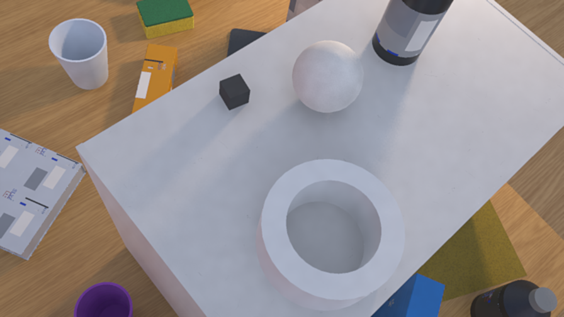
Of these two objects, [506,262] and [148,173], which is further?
[506,262]

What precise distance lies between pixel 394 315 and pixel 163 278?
27.1 centimetres

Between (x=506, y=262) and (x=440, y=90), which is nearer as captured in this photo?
(x=440, y=90)

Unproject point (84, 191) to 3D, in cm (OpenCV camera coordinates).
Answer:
(-29.6, 5.0, 74.5)

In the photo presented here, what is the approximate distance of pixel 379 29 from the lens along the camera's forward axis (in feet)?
1.678

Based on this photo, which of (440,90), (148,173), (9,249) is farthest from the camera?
(9,249)

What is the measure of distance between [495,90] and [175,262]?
373mm

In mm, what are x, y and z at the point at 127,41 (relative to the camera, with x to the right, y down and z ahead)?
(-272, -205, 874)

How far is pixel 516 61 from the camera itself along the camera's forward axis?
553mm

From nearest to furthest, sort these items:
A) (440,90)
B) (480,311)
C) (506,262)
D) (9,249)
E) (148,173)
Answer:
(148,173) → (440,90) → (9,249) → (480,311) → (506,262)

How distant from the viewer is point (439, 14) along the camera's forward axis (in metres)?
0.461

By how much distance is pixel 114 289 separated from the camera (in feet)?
2.041

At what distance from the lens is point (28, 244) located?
674 mm

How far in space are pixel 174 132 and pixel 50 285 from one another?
0.371 metres

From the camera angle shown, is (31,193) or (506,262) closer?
(31,193)

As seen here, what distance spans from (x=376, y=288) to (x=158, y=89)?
0.544 m

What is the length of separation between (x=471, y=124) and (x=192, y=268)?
0.311 metres

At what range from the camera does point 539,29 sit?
7.150 feet

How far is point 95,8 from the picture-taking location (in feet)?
2.941

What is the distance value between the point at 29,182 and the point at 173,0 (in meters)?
0.396

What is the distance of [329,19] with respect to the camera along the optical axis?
21.36 inches

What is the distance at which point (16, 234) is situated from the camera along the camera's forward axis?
676 millimetres

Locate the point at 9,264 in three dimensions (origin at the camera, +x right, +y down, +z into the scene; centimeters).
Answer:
(-37.6, 14.6, 68.5)
